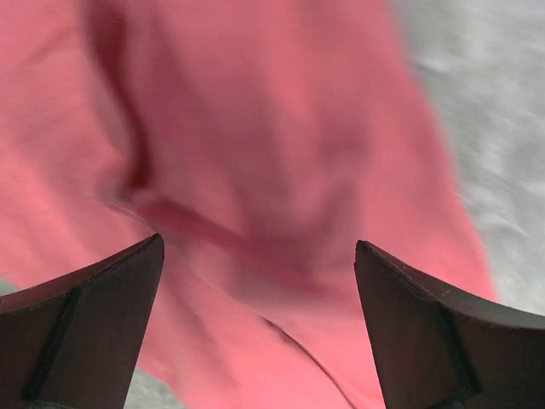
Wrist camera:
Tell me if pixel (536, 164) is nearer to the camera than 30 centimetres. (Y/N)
Y
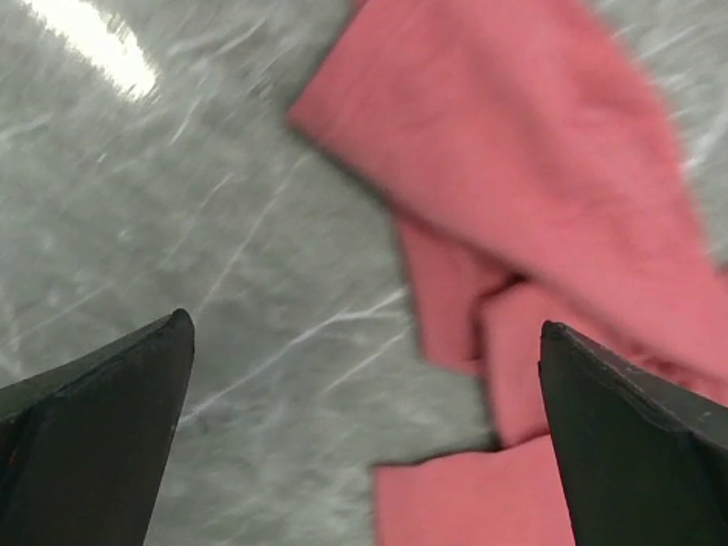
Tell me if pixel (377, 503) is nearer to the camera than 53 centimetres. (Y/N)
Y
